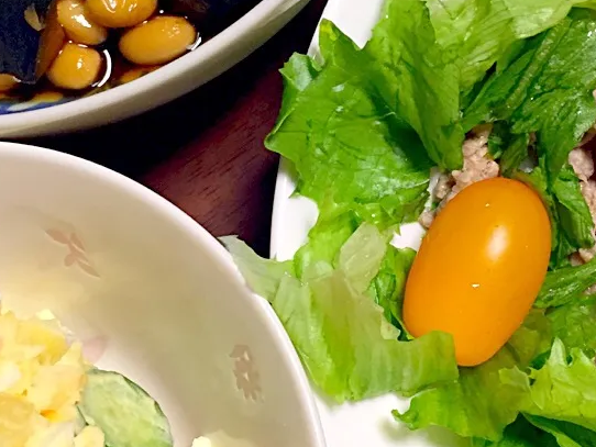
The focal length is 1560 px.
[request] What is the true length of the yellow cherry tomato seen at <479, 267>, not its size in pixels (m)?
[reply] 0.031 m
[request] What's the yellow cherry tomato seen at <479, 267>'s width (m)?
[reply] 0.021 m
